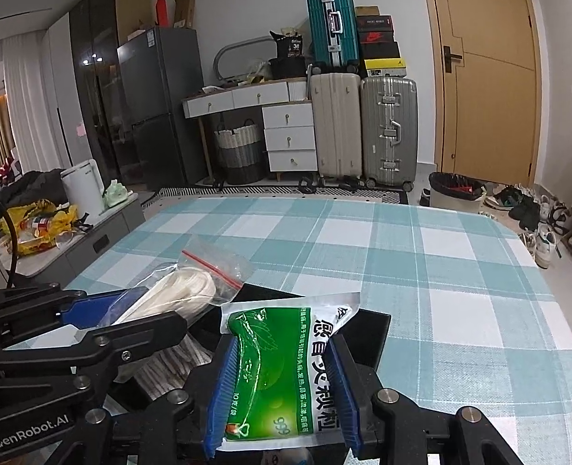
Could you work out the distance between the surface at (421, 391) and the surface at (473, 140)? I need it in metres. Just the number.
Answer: 2.287
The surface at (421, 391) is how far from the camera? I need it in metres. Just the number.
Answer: 0.174
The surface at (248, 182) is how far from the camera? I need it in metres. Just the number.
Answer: 2.092
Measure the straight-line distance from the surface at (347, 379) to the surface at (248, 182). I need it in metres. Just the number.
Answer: 2.075
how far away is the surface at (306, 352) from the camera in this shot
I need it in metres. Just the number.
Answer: 0.107
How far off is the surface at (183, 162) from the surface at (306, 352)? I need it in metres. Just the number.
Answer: 2.297
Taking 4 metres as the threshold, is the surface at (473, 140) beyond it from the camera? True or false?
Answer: False.
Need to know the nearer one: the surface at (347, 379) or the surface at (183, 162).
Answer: surface at (347, 379)
